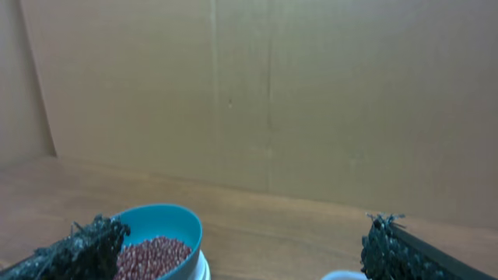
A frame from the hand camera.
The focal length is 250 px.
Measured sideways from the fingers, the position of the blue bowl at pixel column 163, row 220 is 6 inches to the left.
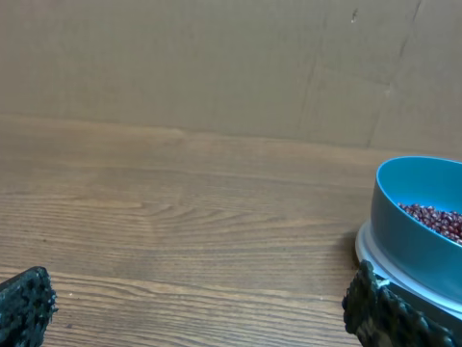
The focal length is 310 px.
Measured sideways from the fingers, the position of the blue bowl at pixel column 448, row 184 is 11 inches to the right.
